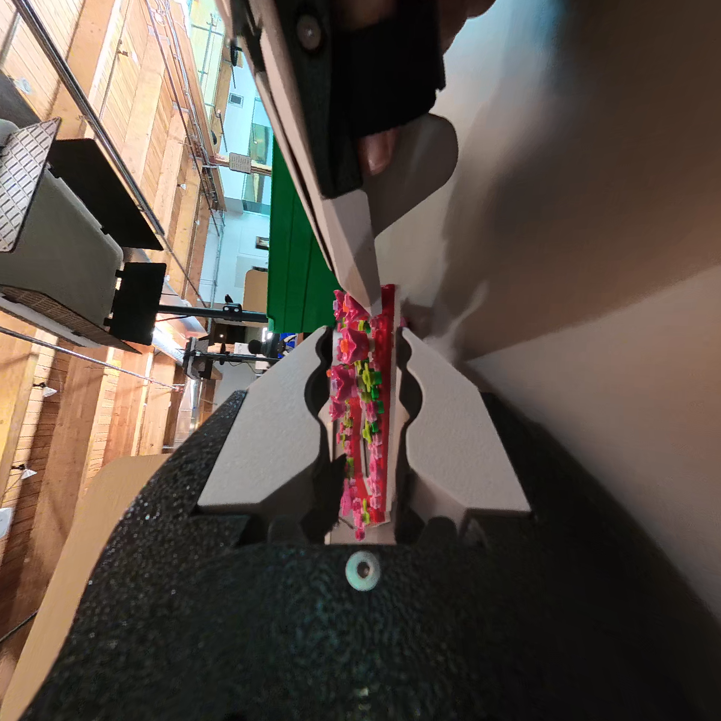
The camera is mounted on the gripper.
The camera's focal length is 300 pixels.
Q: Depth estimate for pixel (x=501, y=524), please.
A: 2.4 inches.
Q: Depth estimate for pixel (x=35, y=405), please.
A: 130.7 inches.
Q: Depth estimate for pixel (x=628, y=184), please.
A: 2.9 inches.
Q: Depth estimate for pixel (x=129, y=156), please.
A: 178.1 inches.
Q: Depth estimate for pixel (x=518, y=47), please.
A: 4.6 inches.
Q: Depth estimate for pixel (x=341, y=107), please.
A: 3.4 inches.
